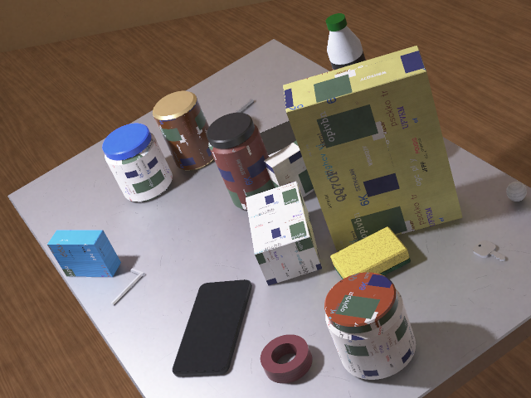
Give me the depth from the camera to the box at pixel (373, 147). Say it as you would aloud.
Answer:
four feet
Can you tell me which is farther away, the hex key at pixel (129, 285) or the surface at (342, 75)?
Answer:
the hex key at pixel (129, 285)
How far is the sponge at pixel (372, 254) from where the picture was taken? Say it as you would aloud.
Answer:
four feet
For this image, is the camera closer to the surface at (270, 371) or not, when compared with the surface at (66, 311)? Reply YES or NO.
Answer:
YES
